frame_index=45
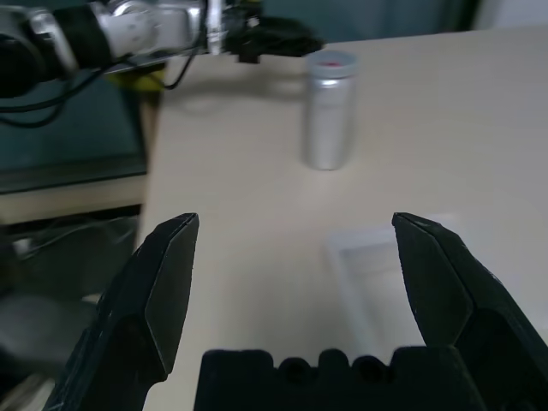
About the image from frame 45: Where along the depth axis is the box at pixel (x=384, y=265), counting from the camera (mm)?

Approximately 264 millimeters.

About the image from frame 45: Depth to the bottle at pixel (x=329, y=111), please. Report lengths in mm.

Maybe 343 millimeters.

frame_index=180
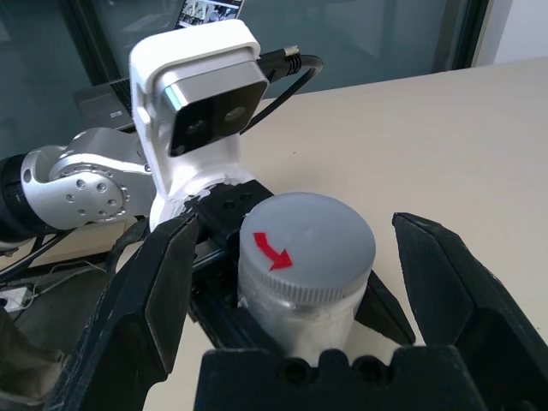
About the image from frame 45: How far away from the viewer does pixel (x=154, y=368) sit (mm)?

Depth: 85 millimeters.

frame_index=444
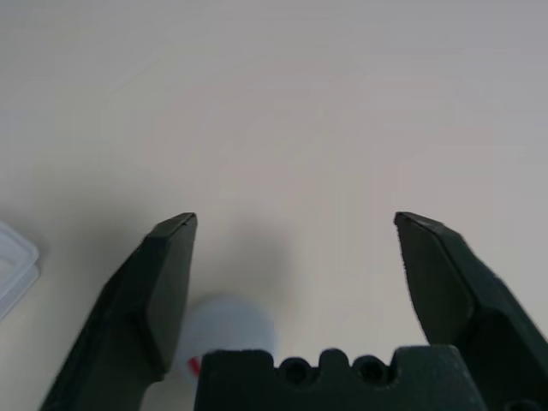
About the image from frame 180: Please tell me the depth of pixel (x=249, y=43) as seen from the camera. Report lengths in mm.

141 millimeters or so.

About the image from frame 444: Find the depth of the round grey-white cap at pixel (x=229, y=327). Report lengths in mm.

Looks like 190 millimeters.

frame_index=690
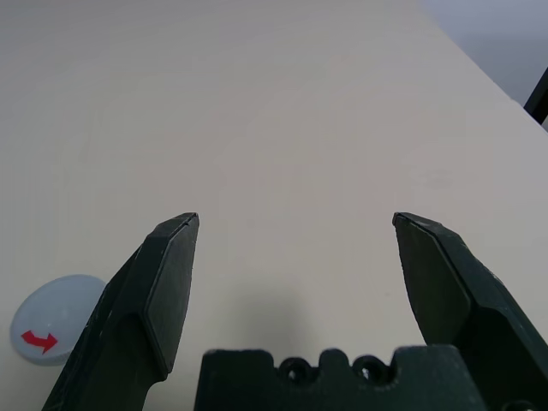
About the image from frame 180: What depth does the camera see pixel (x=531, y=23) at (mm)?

Approximately 1141 millimeters.

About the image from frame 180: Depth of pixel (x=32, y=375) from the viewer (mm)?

The camera is 727 millimeters from pixel (x=32, y=375).

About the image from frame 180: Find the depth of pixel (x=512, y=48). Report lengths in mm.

Approximately 1199 millimeters.

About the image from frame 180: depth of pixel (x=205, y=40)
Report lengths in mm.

Roughly 138 millimeters.

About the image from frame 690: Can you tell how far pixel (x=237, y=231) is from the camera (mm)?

232 millimeters.

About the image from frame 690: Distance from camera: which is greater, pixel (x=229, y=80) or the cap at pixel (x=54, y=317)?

Looks like pixel (x=229, y=80).

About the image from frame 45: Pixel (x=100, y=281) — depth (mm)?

It's roughly 1223 millimeters from the lens.

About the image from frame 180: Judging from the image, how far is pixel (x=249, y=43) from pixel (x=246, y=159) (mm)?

I get 371 millimeters.

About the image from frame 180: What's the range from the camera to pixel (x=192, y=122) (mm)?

I'd estimate 143 millimeters.

